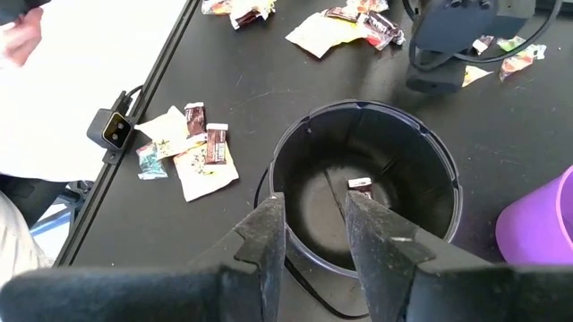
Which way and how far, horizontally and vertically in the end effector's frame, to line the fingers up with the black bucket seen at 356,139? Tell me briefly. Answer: Go 7.9cm to the right and 5.1cm down.
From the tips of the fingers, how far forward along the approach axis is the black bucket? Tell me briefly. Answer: 25.9cm along the approach axis.
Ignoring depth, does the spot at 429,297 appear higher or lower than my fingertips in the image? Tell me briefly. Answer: The spot at 429,297 is lower in the image.
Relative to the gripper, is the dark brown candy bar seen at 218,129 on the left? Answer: Yes
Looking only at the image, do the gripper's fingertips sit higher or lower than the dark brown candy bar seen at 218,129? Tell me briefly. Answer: The gripper's fingertips are lower in the image.
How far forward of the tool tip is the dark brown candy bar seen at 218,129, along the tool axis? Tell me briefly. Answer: It's 31.7cm.
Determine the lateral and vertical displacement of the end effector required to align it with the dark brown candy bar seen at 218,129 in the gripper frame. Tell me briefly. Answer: Move 11.0cm to the left and 5.2cm down.
